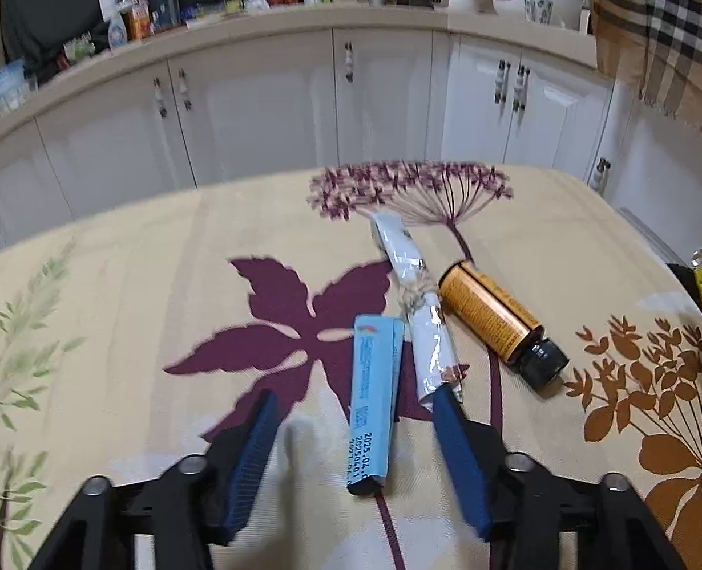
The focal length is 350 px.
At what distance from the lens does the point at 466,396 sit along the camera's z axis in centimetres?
13.4

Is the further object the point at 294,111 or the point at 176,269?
the point at 294,111

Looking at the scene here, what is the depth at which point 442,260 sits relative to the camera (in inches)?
7.73

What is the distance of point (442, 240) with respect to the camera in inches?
8.26

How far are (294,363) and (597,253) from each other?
21.1 cm

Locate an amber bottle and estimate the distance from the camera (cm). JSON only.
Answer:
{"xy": [499, 317], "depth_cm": 14.1}

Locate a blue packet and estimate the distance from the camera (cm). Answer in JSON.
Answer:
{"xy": [373, 406], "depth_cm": 11.9}

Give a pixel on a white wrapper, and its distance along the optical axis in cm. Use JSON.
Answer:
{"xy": [422, 303], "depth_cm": 15.6}

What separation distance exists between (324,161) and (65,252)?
2.866 ft

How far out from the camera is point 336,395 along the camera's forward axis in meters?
0.14

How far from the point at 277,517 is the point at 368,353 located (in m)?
0.07

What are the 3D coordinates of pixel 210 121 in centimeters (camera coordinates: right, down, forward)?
(-37.7, -44.8, 81.7)

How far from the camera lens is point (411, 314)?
15.7 cm

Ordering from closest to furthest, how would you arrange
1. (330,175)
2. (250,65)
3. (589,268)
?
(589,268) → (330,175) → (250,65)

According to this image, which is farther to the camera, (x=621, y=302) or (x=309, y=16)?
(x=309, y=16)

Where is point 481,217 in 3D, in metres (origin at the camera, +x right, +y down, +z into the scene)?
(0.090, -0.048, 0.227)

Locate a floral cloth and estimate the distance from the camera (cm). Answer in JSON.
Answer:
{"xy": [122, 297], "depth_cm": 18.4}

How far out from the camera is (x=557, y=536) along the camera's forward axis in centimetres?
4.6

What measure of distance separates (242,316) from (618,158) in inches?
25.71

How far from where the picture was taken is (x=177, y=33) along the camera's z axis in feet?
2.00

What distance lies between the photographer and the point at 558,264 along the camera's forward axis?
19.1cm
